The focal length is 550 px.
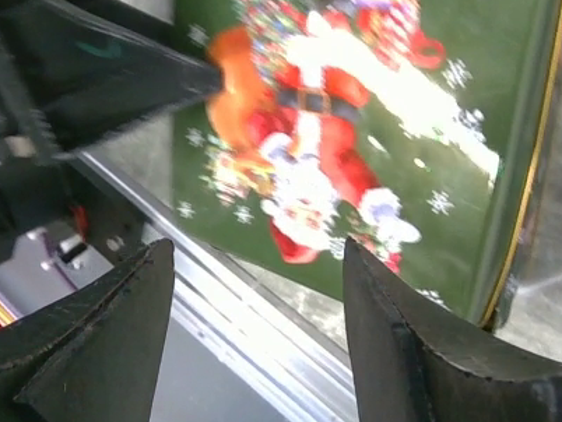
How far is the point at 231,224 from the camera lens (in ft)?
0.927

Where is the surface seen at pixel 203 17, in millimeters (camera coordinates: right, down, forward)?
(-35, -88, 245)

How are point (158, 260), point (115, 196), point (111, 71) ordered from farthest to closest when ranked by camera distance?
1. point (115, 196)
2. point (111, 71)
3. point (158, 260)

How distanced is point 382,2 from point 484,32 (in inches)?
1.50

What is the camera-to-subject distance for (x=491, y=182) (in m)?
0.198

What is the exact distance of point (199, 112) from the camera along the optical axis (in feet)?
0.873

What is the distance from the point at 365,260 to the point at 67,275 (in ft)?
1.609

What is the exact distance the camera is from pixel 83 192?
460mm

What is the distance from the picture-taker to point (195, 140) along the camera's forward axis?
27.5 centimetres

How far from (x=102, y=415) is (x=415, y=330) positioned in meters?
0.053

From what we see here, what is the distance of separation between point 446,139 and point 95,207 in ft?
1.107

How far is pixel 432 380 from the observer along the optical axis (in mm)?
63

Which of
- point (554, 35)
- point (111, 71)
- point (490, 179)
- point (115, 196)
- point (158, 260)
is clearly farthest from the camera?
point (115, 196)

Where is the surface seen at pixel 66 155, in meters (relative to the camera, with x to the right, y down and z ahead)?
(-0.094, -0.024, 0.239)

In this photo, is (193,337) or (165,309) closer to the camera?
(165,309)

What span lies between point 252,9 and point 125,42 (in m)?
0.055

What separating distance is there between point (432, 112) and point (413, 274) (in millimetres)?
70

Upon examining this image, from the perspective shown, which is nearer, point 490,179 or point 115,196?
point 490,179

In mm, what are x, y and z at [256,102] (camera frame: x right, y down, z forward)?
(-11, -49, 244)

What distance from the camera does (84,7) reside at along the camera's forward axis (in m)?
0.263

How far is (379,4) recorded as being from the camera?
19.6 cm

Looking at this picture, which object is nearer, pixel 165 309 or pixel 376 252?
pixel 165 309

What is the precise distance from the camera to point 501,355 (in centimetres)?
7.4
